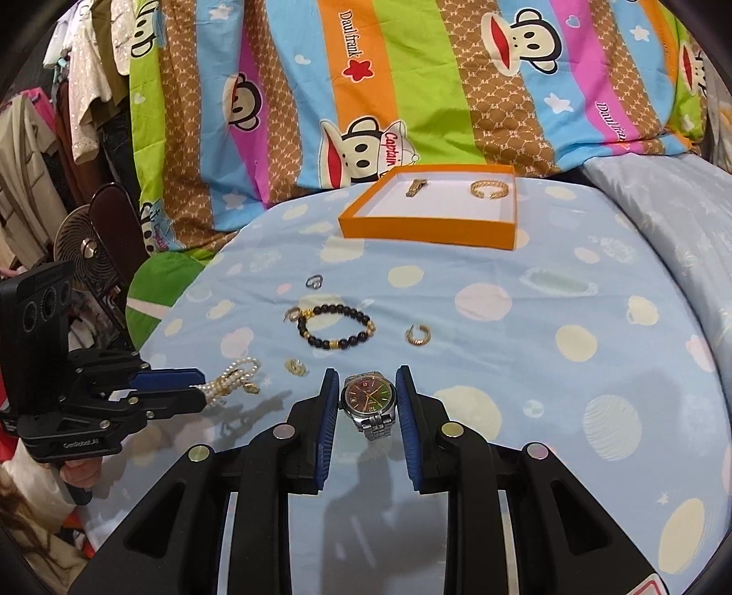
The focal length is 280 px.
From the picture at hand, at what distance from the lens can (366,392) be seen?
121mm

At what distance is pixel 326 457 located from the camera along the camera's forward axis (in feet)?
0.26

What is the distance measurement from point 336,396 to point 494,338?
0.450 ft

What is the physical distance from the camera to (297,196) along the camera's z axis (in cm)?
61.8

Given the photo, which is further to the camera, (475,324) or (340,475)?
(475,324)

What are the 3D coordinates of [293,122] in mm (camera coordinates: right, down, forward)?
(-179, -449, 566)

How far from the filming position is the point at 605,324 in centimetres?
16.7

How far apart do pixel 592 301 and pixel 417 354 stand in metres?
0.16

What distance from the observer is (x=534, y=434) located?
136mm

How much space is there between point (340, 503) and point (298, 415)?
94mm

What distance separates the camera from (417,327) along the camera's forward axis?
0.728 feet

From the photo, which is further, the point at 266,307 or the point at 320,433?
the point at 266,307

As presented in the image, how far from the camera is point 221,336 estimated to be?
284mm

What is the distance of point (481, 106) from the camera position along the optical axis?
416 millimetres

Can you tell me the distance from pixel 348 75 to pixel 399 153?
0.23 m

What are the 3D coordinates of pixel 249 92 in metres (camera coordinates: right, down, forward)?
(-0.324, -0.590, 0.560)

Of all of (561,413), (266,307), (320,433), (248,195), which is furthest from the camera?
(248,195)

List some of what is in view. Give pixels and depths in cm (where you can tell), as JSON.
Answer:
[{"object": "steel watch", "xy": [369, 397], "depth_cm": 11.9}, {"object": "gold bangle", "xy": [489, 189]}, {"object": "orange box", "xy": [430, 230], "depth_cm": 28.9}, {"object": "blue bedspread", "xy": [572, 375], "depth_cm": 15.2}]
